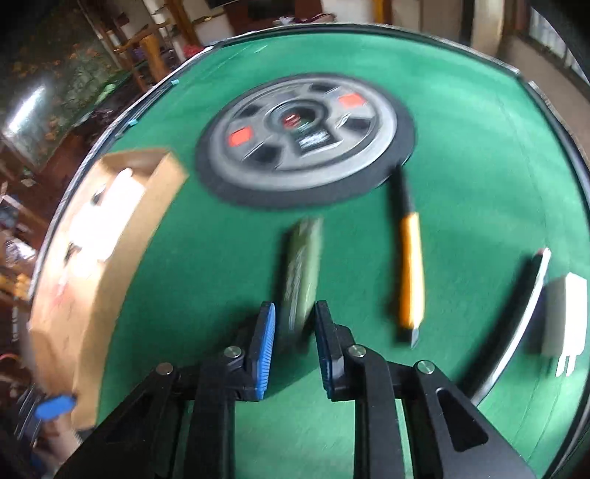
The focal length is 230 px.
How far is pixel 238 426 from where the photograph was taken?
108 millimetres

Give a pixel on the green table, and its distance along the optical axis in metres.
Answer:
[479, 177], 0.139 metres

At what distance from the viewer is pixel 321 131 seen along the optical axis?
7.37 inches

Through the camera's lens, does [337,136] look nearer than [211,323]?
No

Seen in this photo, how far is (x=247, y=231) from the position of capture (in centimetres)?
16.1

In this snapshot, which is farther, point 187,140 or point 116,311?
point 187,140

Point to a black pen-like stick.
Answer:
[527,317]

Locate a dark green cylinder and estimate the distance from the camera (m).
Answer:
[301, 269], 0.132 m

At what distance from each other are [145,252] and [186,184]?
0.08m

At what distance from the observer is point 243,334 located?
0.09m

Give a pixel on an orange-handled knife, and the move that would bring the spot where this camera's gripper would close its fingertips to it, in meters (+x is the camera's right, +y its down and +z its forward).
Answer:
[410, 273], offset (0.067, -0.022, -0.009)

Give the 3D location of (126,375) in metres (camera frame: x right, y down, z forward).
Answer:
(-0.145, 0.110, 0.132)

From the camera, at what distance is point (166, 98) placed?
338 mm

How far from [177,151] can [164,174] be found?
0.268 ft

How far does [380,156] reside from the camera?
0.542ft

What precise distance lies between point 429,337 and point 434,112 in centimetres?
22.4

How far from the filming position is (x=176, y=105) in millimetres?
300

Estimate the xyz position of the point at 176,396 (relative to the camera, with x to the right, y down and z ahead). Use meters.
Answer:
(-0.040, 0.050, 0.057)

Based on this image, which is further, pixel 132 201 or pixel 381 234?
pixel 132 201

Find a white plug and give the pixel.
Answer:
(564,313)

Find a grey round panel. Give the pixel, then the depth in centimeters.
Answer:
(306, 133), 19.0 centimeters

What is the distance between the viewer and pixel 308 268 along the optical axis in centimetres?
13.3

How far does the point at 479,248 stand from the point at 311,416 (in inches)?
6.11
